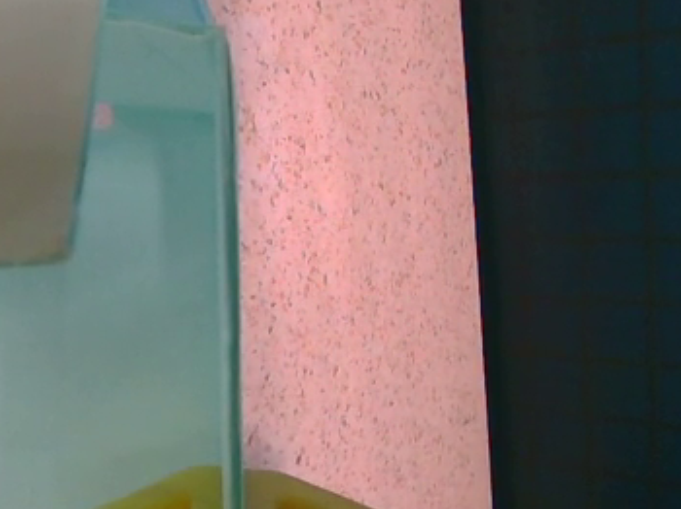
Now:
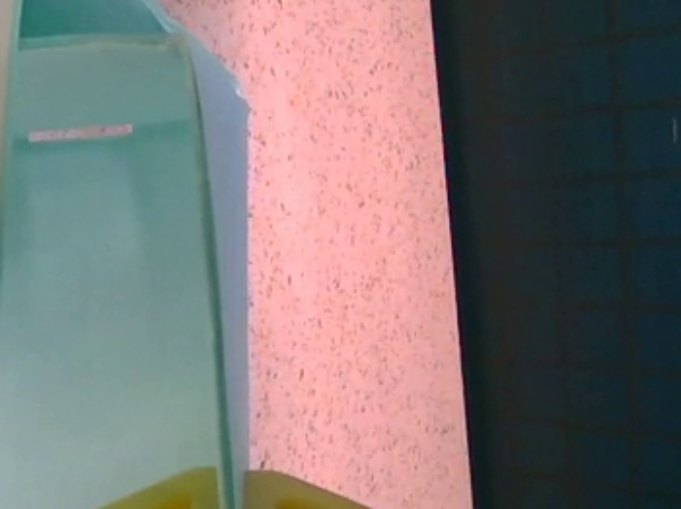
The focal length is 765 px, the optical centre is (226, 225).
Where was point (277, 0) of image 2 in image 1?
[316, 4]
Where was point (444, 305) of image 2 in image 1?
[468, 299]
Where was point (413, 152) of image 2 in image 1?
[441, 149]
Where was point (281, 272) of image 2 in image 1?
[317, 272]
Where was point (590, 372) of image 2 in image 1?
[611, 365]
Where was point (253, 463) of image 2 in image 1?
[290, 458]
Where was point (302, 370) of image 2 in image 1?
[336, 366]
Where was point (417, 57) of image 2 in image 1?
[446, 54]
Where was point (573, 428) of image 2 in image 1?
[592, 419]
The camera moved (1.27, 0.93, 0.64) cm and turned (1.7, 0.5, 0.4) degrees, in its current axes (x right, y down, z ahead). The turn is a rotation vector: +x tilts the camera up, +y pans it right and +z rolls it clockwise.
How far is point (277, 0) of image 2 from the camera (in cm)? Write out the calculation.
Match in image 1: (316, 4)
Lens distortion: small
Without the rotation = (316, 4) rotated by (-1.7, -0.5, -0.4) degrees = (307, 28)
Shift in x = 307 - 277 = 30 px
Pixels from centre = 307 - 226 = 81 px
Depth = (focal length * move right - pixels from centre * move ahead) / shift = (765 * 1.27 - 81 * 0.64) / 30 = (971.55 - 51.84) / 30 = 919.71 / 30 = 30.7 cm
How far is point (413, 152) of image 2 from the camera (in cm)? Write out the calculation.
Match in image 1: (441, 149)
Lens distortion: small
Without the rotation = (441, 149) rotated by (-1.7, -0.5, -0.4) degrees = (433, 171)
Shift in x = 433 - 413 = 20 px
Pixels from centre = 433 - 226 = 207 px
Depth = (focal length * move right - pixels from centre * move ahead) / shift = (765 * 1.27 - 207 * 0.64) / 20 = (971.55 - 132.48) / 20 = 839.07 / 20 = 42.0 cm
